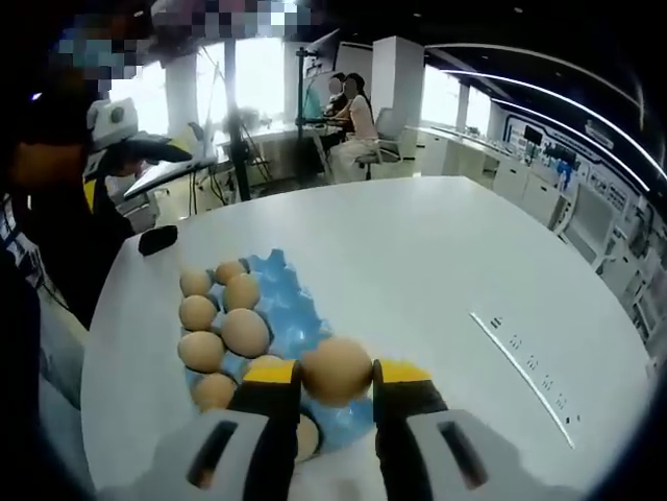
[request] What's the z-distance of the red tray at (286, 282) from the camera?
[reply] I can't answer that: there isn't a red tray in the photo.
[request] Check whether the camera can see a blue egg tray.
[reply] Yes.
[request] Estimate the distance that separates pixel (213, 283) and pixel (371, 350).
[reply] Going straight from pixel (213, 283) to pixel (371, 350) covers 19.1 cm.
[request] Let me know whether pixel (271, 257) is farther from the camera than 20 cm.
[reply] Yes.
[request] Give a pixel on a white desk, and its distance along the optical axis in cm.
[reply] (437, 271), 30.4 cm
